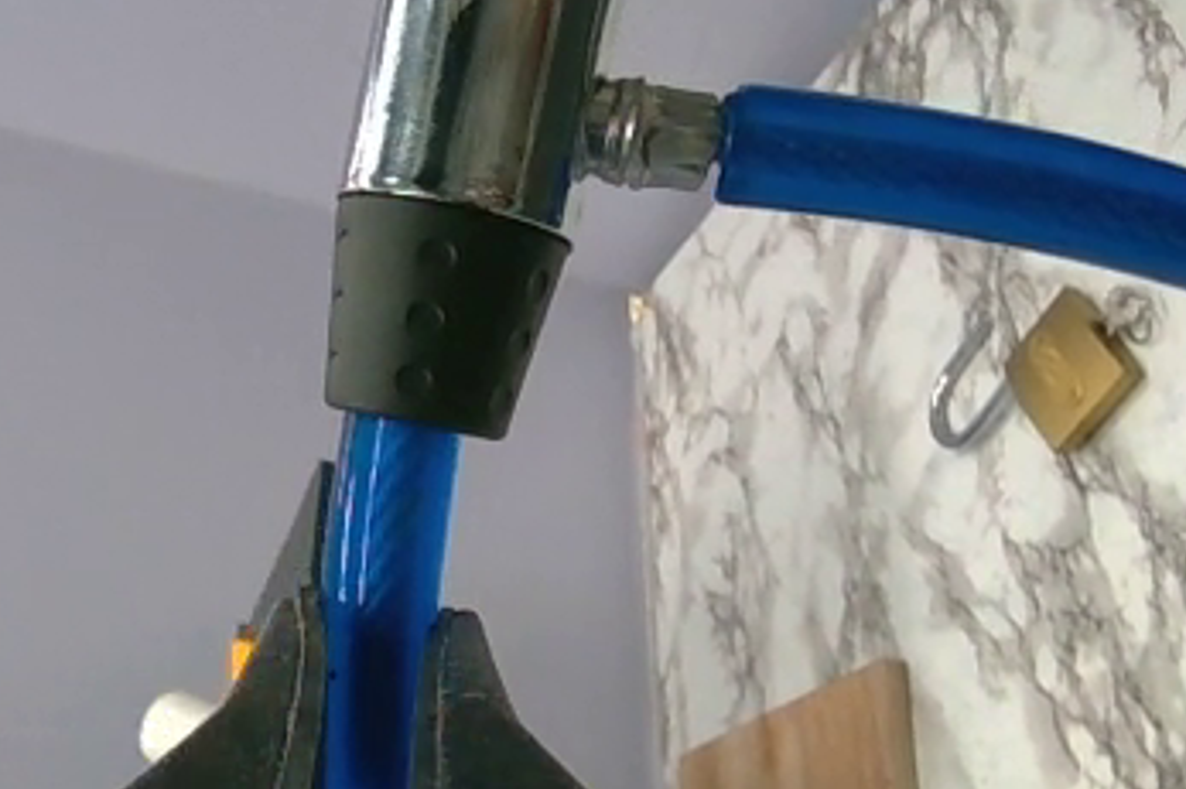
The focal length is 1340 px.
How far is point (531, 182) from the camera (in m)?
0.13
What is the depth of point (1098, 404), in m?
0.59
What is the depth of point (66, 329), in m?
0.95
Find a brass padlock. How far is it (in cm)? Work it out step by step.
Location: (1071, 374)
Endpoints: (1028, 416), (1118, 318)
Span in the image = √((1118 − 1028)² + (416 − 318)²) = 133 px
Actual span ≈ 5.9 cm
Distance from the camera = focal length × actual span / span in the image = 1340 × 5.9 / 133 = 59.4 cm
